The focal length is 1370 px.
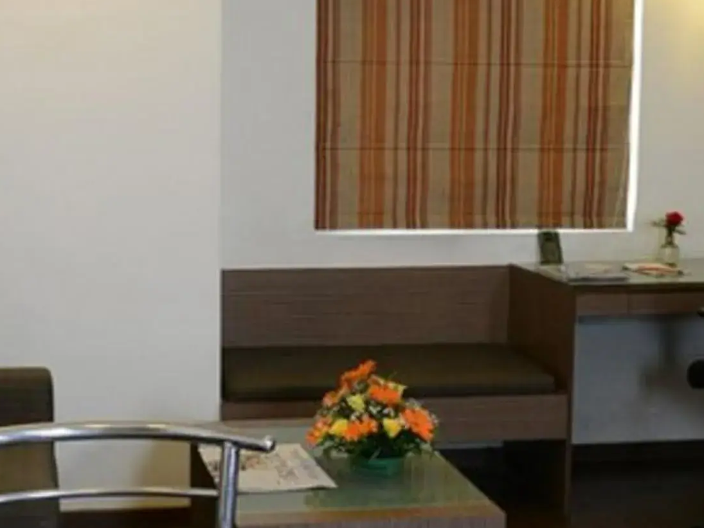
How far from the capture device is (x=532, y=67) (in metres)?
5.18

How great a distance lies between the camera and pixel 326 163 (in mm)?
5017

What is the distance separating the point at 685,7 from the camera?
526 cm

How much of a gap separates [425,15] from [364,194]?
2.23 feet

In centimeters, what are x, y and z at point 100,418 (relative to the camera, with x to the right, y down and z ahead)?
(-80, 50, 433)

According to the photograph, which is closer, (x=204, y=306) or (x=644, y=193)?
(x=204, y=306)

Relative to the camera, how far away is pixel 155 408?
442cm

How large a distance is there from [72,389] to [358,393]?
1.41m

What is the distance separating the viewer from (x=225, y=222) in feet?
16.2

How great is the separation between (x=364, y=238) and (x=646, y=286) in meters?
1.01

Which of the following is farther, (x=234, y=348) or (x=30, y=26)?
(x=234, y=348)

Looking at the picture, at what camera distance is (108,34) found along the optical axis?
4.23 meters

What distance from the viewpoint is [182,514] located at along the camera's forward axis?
14.7 feet

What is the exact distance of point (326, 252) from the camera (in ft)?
16.6

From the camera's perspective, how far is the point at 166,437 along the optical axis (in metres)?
1.92

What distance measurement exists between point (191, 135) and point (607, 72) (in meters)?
1.73

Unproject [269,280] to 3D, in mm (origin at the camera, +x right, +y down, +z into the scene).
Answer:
(-304, 61, 4987)

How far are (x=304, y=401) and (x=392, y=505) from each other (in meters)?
1.41

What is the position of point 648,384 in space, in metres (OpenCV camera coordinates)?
(1.10, 0.45, 5.36)

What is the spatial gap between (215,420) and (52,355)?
58 centimetres

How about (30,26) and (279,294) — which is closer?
(30,26)
